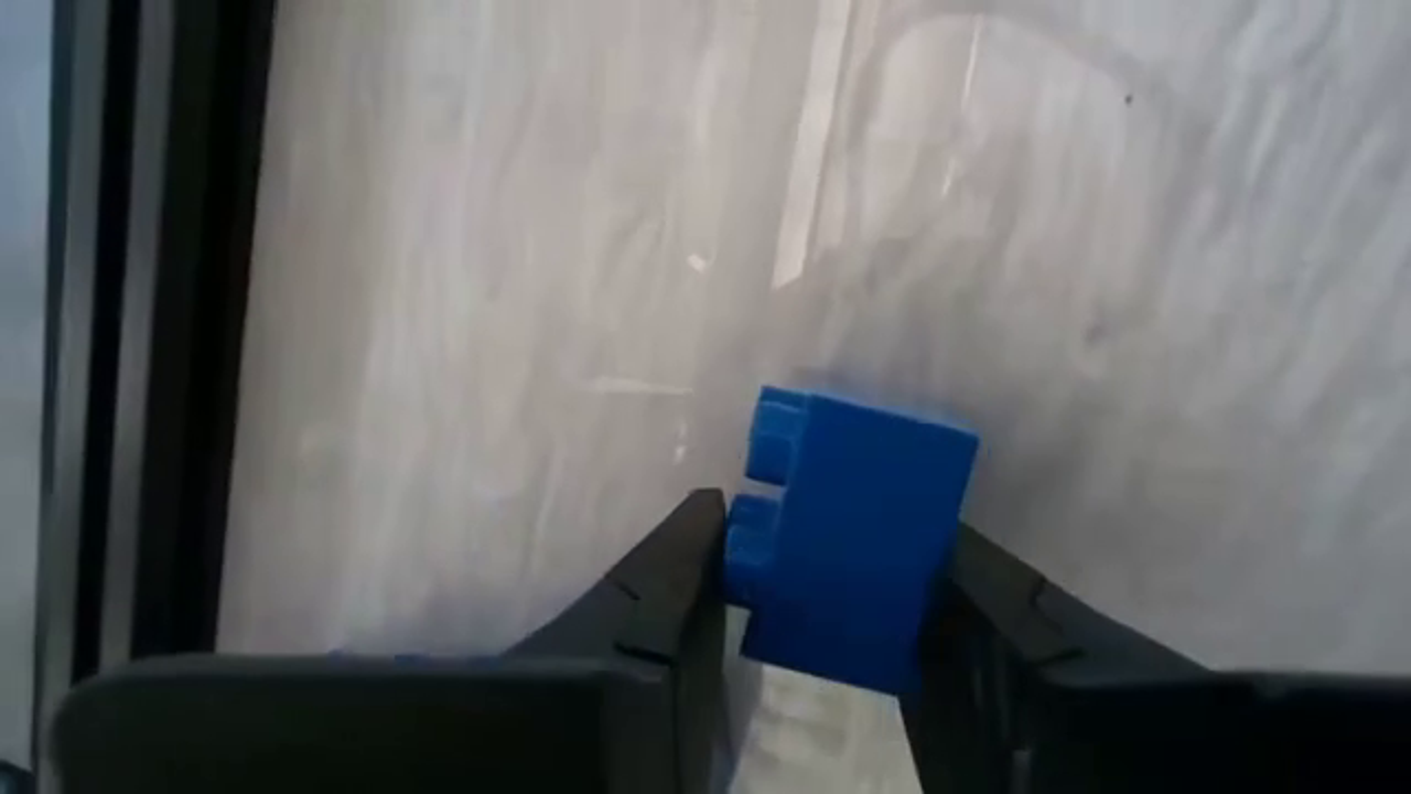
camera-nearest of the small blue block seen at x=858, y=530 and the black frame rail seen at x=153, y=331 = small blue block
